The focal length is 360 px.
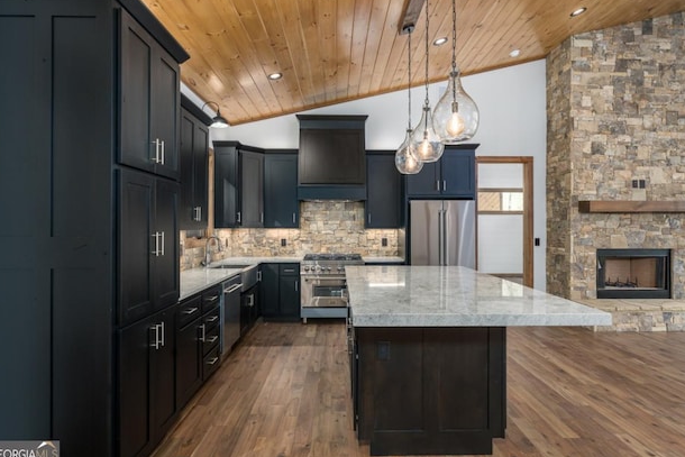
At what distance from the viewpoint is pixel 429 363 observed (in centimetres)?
213

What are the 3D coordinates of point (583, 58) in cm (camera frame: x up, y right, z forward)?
(227, 323, 483)

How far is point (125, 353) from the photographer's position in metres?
1.80

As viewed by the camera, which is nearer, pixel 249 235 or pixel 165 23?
pixel 165 23

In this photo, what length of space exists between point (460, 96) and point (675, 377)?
10.7 feet

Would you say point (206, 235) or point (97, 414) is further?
point (206, 235)

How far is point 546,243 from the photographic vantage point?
18.0ft

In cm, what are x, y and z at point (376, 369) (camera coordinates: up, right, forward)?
(-82, 20, 212)

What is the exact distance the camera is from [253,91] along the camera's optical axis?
4.46 metres

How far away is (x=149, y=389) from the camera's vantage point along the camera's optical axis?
2053mm

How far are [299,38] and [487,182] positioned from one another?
6.61m

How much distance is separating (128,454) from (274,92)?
158 inches

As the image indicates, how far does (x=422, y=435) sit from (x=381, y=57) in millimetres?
3806

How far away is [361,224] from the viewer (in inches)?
220

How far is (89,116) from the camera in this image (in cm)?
171

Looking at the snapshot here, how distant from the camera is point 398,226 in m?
5.36

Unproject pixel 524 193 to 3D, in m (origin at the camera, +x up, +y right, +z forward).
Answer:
(0.53, 2.79, 5.53)

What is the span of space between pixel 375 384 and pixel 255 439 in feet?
2.96

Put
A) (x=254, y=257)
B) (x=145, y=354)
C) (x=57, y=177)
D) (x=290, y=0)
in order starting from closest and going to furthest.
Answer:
1. (x=57, y=177)
2. (x=145, y=354)
3. (x=290, y=0)
4. (x=254, y=257)

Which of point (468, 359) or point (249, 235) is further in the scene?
point (249, 235)

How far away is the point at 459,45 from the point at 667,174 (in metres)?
3.30

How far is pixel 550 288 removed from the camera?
539cm

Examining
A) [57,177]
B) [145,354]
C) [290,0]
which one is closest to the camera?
[57,177]
